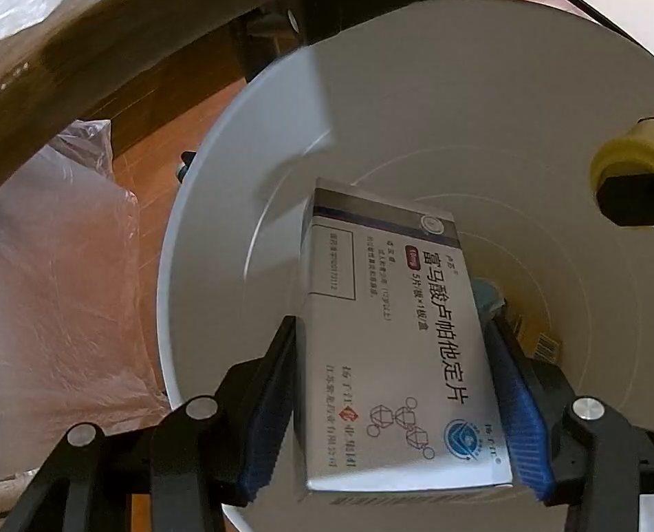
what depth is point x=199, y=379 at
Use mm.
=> 146 mm
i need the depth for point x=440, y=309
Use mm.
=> 110 mm
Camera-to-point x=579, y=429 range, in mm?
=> 65 mm
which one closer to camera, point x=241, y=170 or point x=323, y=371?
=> point x=323, y=371
